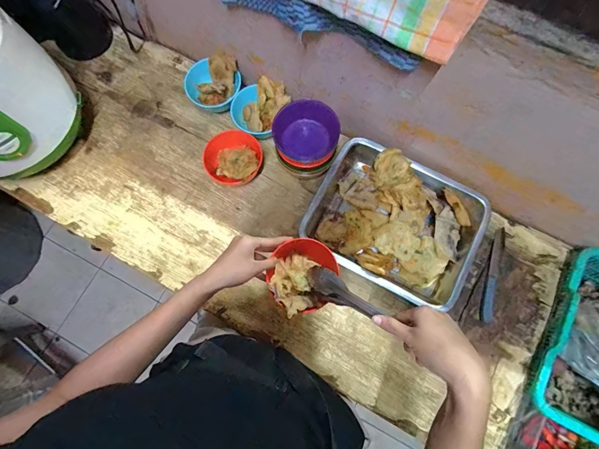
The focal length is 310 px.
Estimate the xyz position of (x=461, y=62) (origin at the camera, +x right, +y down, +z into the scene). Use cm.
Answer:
(20.1, -20.2, 38.8)

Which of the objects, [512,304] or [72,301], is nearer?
[512,304]

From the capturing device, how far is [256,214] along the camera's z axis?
617 mm

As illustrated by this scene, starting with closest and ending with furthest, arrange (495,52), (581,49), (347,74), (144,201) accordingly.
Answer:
(581,49) < (495,52) < (347,74) < (144,201)

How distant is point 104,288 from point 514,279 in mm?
1428

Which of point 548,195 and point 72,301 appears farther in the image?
point 72,301

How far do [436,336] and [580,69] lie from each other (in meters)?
0.315

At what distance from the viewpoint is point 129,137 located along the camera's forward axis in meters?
0.647

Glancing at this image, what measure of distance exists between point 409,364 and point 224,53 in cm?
67.3

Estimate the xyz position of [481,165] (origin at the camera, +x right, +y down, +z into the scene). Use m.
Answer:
(0.304, -0.098, 0.522)

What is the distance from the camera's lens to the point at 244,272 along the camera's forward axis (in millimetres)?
434

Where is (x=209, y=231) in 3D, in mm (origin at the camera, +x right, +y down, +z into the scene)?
(-176, 13, 609)

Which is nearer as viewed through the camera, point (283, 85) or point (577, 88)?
point (577, 88)

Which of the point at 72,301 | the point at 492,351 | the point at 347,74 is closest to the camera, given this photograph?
the point at 347,74

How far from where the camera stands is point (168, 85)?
683 millimetres

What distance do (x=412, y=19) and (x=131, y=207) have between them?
0.562 metres

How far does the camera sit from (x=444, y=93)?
0.441m

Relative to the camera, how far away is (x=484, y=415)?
0.283 m

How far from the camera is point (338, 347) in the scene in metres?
0.559

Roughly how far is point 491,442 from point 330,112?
618 millimetres

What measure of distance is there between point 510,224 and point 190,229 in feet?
2.038

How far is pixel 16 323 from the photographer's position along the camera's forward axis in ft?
3.847

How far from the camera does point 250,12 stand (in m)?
0.480
